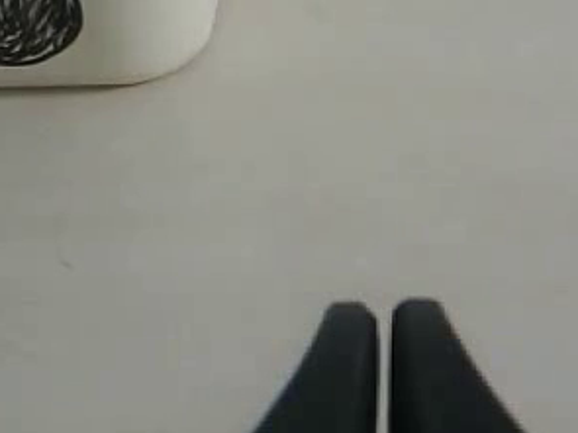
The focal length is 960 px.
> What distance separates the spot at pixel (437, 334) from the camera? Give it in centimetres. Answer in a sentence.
Relative to the camera, the spot at pixel (437, 334) sits at a depth of 10 cm.
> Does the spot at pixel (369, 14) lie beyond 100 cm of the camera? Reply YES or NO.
NO
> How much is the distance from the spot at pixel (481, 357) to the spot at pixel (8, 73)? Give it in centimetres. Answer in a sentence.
The spot at pixel (8, 73) lies at a distance from the spot at pixel (481, 357) of about 27 cm.
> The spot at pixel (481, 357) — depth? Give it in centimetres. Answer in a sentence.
The spot at pixel (481, 357) sits 34 cm from the camera.
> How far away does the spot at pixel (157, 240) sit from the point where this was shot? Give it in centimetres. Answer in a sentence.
The depth of the spot at pixel (157, 240) is 40 cm.
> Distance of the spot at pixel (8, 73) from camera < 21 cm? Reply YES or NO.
NO
